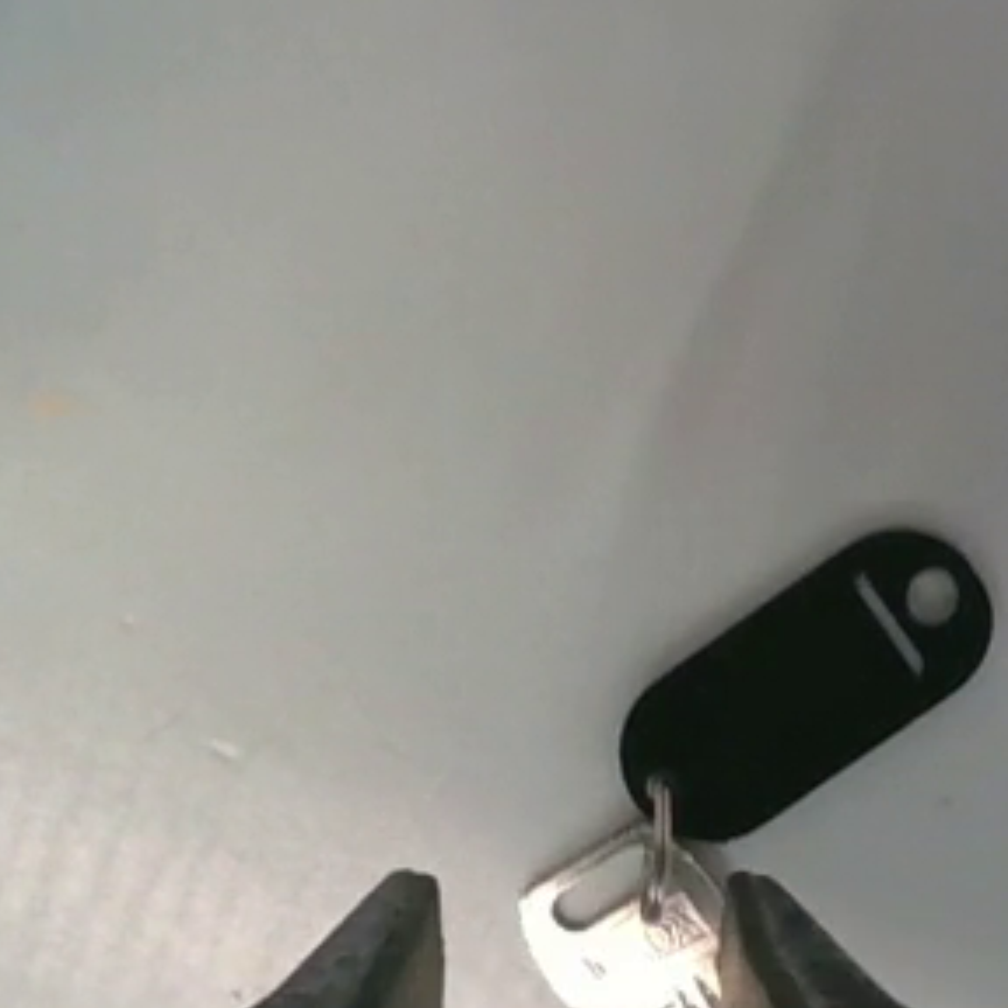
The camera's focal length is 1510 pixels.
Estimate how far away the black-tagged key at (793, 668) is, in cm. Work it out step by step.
Physical size ≈ 2.1 cm
Edge pixels: (755, 613), (856, 760)
Size in pixels = sqrt((856 - 755)^2 + (760 - 613)^2) = 178 px
Depth = focal length * physical size / size in pixels = 1510 * 2.1 / 178 = 17.8 cm
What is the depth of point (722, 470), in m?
0.177
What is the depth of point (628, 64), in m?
0.169
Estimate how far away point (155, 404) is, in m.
0.180
